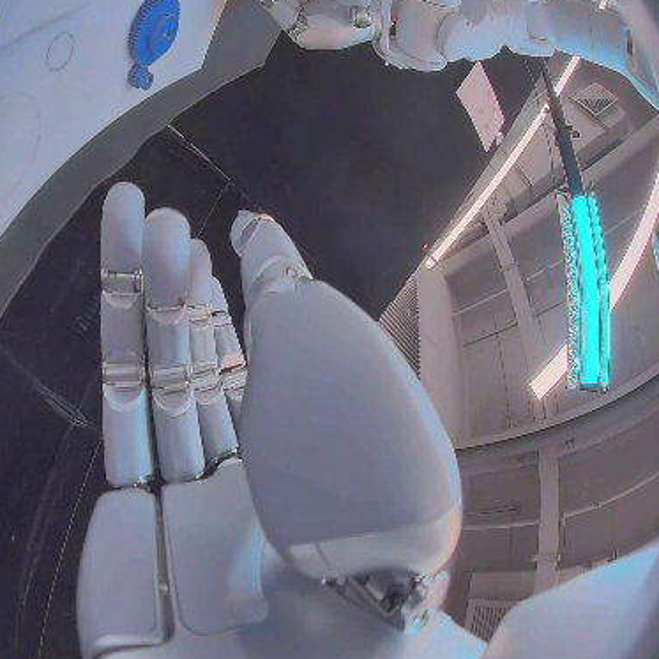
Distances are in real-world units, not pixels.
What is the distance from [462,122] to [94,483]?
1.763 metres

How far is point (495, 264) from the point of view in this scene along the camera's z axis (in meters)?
2.643

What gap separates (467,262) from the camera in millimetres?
2970

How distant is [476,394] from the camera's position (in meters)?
2.423

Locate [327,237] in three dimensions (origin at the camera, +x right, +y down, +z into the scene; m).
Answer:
(-0.003, -0.322, 1.021)

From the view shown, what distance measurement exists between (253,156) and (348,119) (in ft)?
1.315

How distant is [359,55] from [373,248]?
676 millimetres

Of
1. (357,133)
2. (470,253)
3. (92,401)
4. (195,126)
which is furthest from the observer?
(470,253)

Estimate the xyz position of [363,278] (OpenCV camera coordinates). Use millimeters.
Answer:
(166, -198, 1154)

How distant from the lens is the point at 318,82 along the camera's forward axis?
2.367ft

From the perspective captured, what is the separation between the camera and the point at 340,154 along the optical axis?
87.0 centimetres

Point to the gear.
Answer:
(152, 25)

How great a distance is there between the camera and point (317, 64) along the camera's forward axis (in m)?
0.687

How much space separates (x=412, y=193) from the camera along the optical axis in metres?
1.005

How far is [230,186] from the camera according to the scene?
2.674ft

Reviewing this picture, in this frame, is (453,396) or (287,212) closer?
(287,212)

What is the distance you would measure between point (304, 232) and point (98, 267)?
79.0cm

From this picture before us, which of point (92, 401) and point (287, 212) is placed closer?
point (92, 401)
